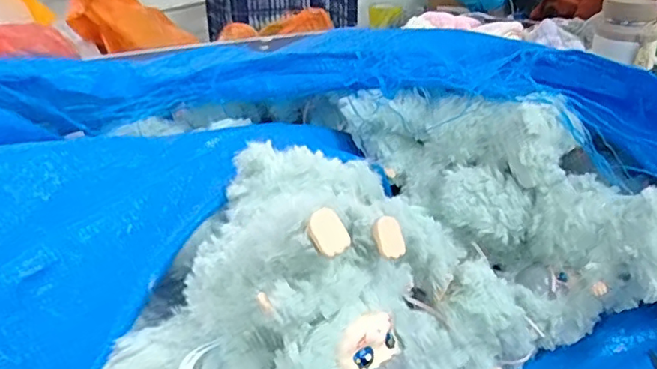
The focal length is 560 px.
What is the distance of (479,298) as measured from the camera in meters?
0.41

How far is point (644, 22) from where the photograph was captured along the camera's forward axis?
0.74 m

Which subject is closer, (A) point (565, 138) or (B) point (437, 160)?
(A) point (565, 138)

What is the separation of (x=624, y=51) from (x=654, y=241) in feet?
1.57

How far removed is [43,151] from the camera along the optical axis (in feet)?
1.71

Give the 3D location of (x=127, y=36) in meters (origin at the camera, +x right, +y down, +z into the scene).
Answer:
(-0.445, -0.342, 1.426)

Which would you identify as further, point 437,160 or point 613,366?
point 437,160

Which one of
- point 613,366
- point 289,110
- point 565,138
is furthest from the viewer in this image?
point 289,110

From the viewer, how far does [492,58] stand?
1.996ft

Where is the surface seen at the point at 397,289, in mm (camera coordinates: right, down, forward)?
(47, 70, 364)

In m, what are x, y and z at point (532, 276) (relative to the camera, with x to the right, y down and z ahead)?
(0.181, 0.081, 0.464)

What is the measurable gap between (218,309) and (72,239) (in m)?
0.17

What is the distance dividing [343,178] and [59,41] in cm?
76.4

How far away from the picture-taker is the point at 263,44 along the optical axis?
1.33m

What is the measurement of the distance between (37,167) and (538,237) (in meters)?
0.42

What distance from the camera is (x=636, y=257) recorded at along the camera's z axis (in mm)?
387

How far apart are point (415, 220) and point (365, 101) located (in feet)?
0.57

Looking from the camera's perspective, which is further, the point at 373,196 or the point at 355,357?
the point at 373,196

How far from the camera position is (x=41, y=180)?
0.51 meters

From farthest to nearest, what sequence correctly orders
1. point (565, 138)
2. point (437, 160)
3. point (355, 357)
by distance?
point (437, 160)
point (565, 138)
point (355, 357)

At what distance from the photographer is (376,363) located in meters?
0.32

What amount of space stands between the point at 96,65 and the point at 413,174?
1.230 ft

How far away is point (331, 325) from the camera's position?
31.2 centimetres
